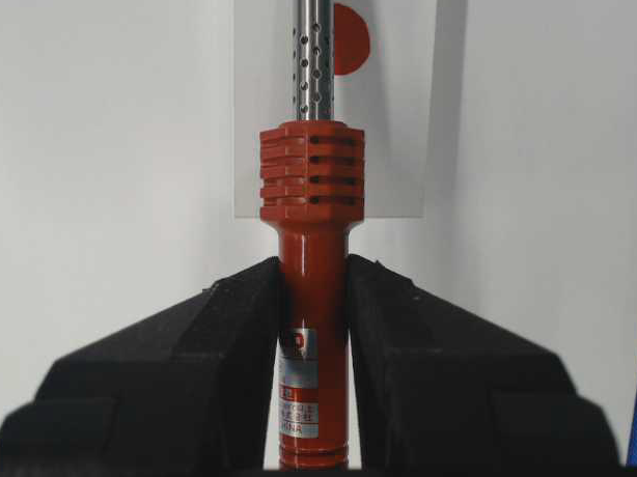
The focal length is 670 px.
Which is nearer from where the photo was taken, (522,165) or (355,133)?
(355,133)

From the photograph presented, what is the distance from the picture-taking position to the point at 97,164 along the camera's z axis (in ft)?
0.665

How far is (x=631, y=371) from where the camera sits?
23.9cm

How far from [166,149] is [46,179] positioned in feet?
0.122

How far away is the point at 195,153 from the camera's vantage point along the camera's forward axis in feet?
0.672

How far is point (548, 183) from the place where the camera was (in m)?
0.219

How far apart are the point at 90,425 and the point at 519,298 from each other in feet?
0.596

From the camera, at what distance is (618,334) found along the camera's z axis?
0.770 feet

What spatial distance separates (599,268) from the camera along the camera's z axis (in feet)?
0.748

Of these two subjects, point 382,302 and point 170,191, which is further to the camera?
point 170,191

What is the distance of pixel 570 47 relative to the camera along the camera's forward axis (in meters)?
0.210

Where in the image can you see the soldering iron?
(313, 189)

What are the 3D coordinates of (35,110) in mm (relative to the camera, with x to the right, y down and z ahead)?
(-83, -38, 198)

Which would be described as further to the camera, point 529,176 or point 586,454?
point 529,176

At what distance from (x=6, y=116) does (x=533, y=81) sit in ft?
0.523

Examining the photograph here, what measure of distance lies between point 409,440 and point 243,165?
0.130 meters

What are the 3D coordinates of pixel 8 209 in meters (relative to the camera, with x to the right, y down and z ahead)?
(-0.094, -0.009, 0.203)

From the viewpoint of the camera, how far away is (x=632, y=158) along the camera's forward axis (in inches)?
8.69
